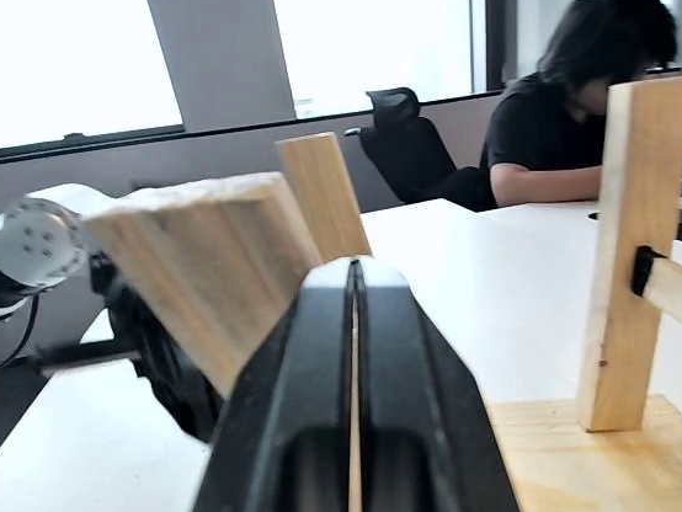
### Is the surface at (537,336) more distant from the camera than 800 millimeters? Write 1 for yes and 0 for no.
0

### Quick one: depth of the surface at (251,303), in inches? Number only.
4.3

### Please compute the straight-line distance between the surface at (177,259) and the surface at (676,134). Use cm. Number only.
22.1

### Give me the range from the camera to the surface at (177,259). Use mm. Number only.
108

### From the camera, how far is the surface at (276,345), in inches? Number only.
2.7

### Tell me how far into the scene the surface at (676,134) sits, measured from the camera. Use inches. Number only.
6.8

